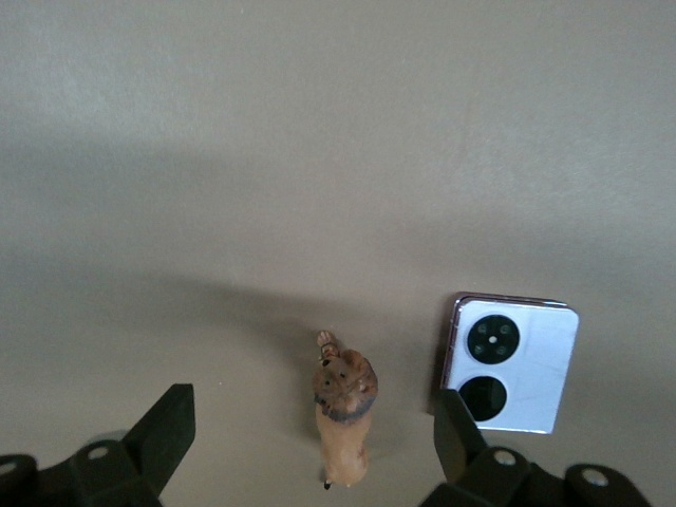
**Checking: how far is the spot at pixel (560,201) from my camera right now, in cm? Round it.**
24

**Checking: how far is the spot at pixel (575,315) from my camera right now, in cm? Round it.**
24

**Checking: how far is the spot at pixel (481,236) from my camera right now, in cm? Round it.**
24

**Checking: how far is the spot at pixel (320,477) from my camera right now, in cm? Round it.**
28

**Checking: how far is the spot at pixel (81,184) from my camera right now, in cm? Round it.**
23

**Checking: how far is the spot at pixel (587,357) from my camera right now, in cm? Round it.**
26

